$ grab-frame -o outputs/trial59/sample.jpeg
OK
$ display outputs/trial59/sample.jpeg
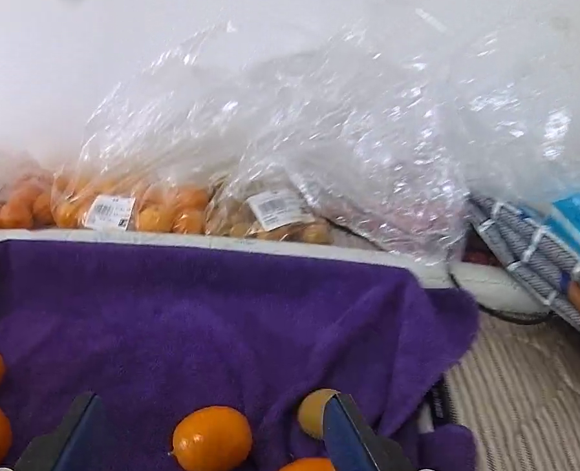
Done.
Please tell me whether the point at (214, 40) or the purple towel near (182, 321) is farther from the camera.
the point at (214, 40)
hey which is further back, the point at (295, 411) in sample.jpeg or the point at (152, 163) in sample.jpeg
the point at (152, 163) in sample.jpeg
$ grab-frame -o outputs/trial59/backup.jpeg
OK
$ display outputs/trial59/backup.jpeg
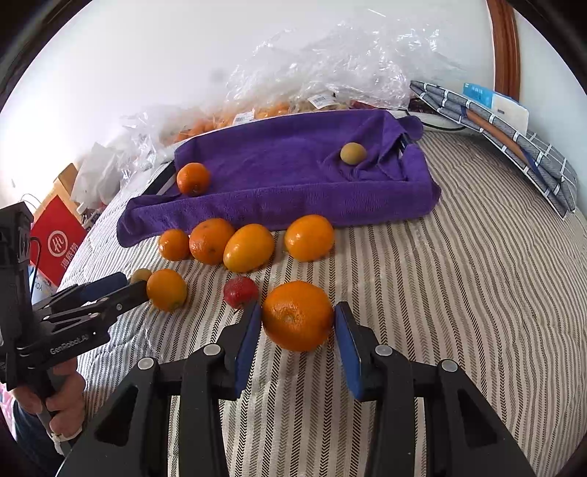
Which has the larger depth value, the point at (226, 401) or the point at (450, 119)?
the point at (450, 119)
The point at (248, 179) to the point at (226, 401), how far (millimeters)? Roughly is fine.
229 millimeters
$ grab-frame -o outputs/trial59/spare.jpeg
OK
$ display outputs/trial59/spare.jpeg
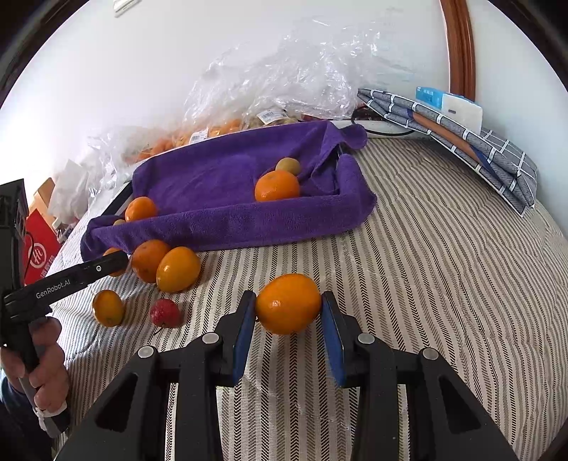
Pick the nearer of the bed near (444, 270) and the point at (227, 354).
the point at (227, 354)
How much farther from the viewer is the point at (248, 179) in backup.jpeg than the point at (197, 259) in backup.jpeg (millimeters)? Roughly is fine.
80 millimeters
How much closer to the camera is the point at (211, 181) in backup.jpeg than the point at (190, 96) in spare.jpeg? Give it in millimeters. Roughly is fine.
111 millimeters
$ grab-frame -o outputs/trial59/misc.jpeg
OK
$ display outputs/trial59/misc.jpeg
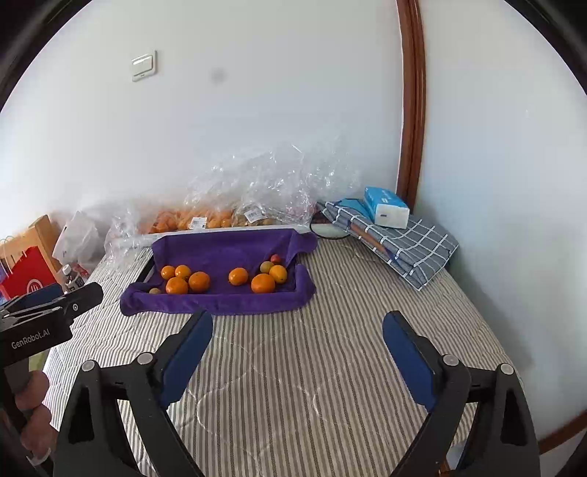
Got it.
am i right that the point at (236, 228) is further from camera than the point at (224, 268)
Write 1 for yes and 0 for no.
1
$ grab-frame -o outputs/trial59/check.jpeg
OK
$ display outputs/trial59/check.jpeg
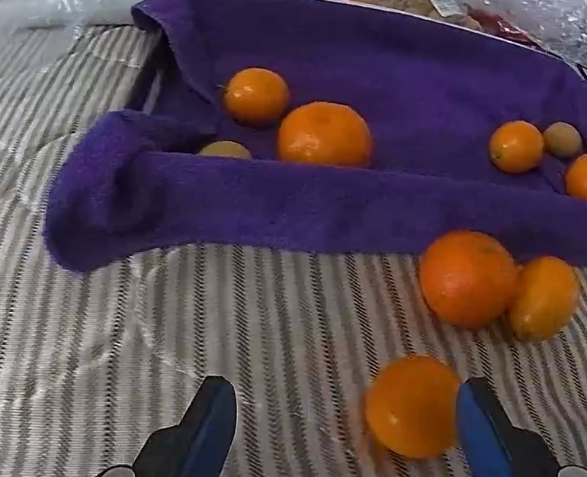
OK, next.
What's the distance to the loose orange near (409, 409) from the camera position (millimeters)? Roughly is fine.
131 millimeters
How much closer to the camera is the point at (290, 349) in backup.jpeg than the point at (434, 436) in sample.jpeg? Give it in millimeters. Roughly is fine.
52 millimeters
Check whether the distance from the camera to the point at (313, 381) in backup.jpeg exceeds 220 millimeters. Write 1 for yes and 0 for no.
0
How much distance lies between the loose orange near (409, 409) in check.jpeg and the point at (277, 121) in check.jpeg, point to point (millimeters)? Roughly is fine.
167 millimeters
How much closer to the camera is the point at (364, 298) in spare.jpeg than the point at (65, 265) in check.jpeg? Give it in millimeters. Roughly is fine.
34 millimeters
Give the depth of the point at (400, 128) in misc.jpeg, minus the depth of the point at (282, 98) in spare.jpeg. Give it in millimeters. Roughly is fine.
262 millimeters
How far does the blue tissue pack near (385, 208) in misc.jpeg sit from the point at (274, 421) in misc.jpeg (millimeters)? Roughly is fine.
477 millimeters
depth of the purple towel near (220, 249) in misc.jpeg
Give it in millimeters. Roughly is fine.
498 millimeters
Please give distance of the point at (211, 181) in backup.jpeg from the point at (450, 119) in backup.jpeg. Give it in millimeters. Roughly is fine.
374 millimeters
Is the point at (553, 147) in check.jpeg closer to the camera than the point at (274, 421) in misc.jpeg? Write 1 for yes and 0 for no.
0
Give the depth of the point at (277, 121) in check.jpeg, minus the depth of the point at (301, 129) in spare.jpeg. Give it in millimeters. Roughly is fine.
-46 millimeters
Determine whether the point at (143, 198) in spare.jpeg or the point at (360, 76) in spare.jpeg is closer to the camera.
the point at (143, 198) in spare.jpeg
